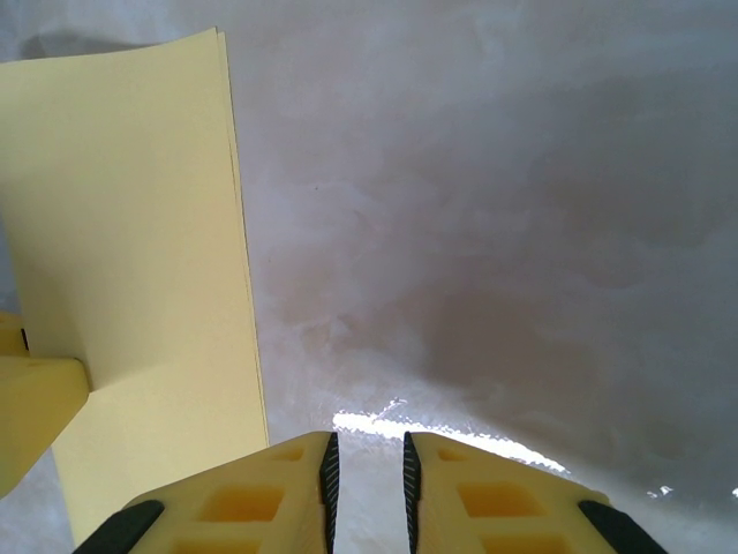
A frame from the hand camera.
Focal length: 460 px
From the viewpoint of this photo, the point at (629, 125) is 3.1 inches away.
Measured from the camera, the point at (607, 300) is 3.4 inches away.
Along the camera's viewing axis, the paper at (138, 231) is 5.6 inches out.
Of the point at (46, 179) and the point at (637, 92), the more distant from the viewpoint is the point at (46, 179).
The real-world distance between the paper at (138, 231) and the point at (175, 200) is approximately 0.8 inches.
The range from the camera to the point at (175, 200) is 5.2 inches.
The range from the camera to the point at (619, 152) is 3.2 inches.
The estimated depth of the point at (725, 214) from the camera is 2.9 inches.
